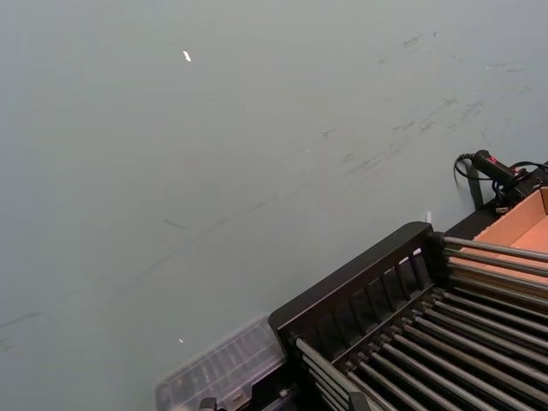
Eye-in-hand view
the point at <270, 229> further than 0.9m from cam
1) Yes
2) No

2) No

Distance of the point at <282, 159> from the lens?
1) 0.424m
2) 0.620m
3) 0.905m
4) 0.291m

1) 0.424m

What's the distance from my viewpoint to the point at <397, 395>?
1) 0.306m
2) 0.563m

1) 0.306m

